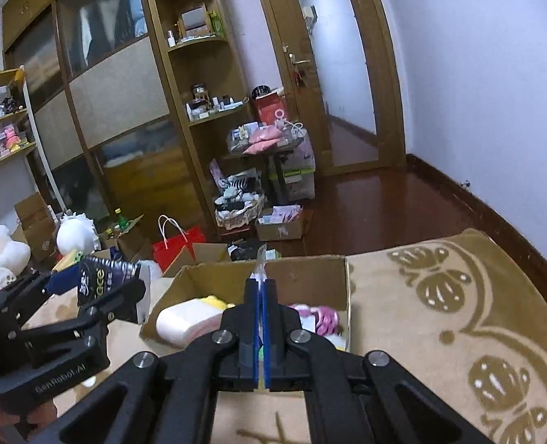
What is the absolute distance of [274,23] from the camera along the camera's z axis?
1378mm

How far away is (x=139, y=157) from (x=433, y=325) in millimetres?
1599

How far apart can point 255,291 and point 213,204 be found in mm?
1351

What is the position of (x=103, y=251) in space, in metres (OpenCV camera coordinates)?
(-0.796, 0.139, 0.984)

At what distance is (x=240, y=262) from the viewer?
33.8 cm

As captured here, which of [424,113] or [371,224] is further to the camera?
[424,113]

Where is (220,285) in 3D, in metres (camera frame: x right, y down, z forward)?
(-0.079, 0.096, 0.368)

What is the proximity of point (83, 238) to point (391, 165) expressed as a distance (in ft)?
7.225

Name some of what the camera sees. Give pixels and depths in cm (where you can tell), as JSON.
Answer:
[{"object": "beige patterned blanket", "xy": [444, 318], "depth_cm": 27.9}, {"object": "white-and-yellow plush", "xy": [182, 323], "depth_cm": 24.7}, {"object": "box", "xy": [301, 273], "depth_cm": 32.6}, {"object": "tissue pack", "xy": [100, 278], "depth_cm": 15.5}, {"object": "clear bag", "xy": [261, 263]}]

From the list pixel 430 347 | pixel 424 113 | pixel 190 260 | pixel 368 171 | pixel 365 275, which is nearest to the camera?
pixel 430 347

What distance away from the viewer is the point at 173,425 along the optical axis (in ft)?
0.136

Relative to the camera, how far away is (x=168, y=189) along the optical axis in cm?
144.3

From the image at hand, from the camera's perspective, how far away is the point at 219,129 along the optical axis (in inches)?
55.79

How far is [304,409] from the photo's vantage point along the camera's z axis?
9.29 inches

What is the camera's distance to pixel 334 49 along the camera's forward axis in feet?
4.986

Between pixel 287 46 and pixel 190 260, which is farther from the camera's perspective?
pixel 287 46

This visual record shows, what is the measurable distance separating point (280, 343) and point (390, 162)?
215.6 centimetres

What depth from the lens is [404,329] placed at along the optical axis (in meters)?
0.291
